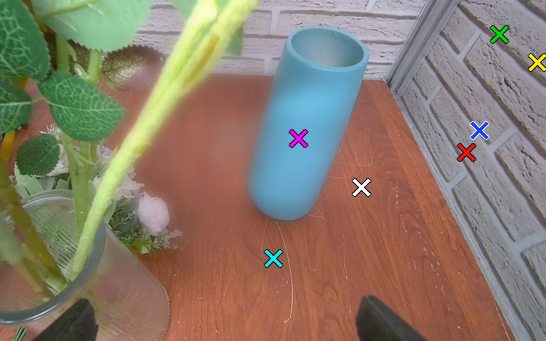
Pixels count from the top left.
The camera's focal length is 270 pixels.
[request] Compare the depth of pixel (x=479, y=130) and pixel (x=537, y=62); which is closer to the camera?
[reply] Of pixel (x=479, y=130) and pixel (x=537, y=62), the shallower in depth is pixel (x=537, y=62).
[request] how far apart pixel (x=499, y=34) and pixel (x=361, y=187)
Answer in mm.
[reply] The direct distance between pixel (x=499, y=34) and pixel (x=361, y=187) works out to 278 millimetres.
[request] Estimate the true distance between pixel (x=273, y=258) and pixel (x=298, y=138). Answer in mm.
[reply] The straight-line distance between pixel (x=273, y=258) and pixel (x=298, y=138) is 159 millimetres.
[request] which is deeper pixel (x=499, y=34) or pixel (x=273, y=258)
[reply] Of pixel (x=499, y=34) and pixel (x=273, y=258), the more distant from the viewpoint is pixel (x=499, y=34).
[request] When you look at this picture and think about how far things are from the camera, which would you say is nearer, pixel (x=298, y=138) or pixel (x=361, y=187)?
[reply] Of the two, pixel (x=298, y=138) and pixel (x=361, y=187), the one nearest the camera is pixel (x=298, y=138).
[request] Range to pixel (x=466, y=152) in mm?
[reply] Looking through the camera, pixel (x=466, y=152) is about 489 millimetres away.
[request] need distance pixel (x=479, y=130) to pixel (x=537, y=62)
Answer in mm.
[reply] A straight line from pixel (x=479, y=130) to pixel (x=537, y=62) would be 102 millimetres long.
